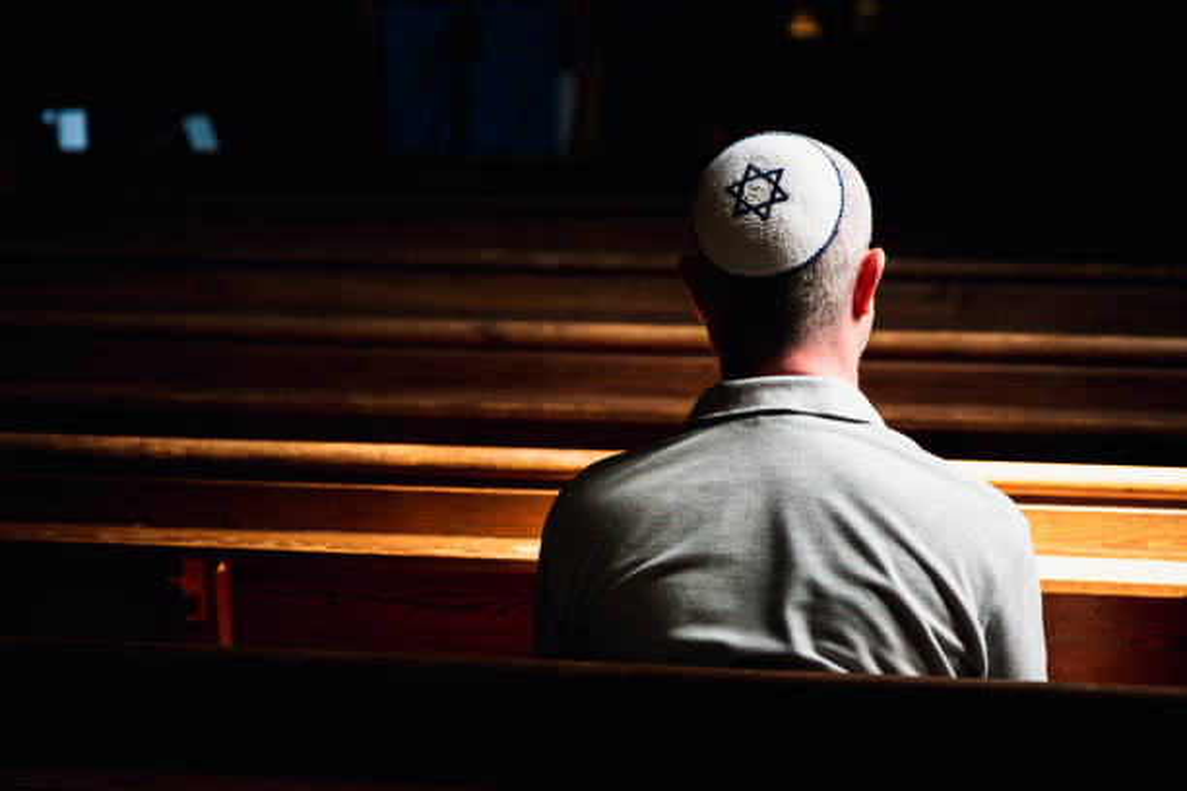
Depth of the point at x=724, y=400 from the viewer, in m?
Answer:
Maybe 1.26 m.
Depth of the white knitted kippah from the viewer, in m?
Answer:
Maybe 1.27 m.
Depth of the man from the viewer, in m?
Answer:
Maybe 1.19 m.
